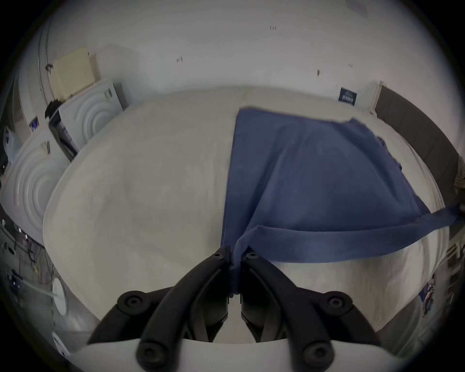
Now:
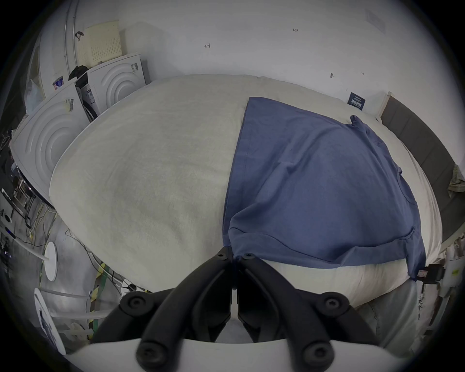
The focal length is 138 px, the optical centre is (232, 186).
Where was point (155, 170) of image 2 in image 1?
[125, 257]
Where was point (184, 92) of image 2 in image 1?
[154, 121]
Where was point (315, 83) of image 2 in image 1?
[302, 83]
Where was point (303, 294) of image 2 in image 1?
on the gripper
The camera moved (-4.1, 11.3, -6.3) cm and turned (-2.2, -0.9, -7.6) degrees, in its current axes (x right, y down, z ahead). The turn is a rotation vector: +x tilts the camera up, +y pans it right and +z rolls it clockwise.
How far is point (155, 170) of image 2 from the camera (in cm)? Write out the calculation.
Match in image 1: (125, 257)
Lens distortion: too large to triangulate
Depth by eye ≈ 22.6 cm
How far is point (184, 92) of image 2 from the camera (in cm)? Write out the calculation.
Match in image 1: (154, 121)
Lens distortion: too large to triangulate
Depth by eye ≈ 48.7 cm
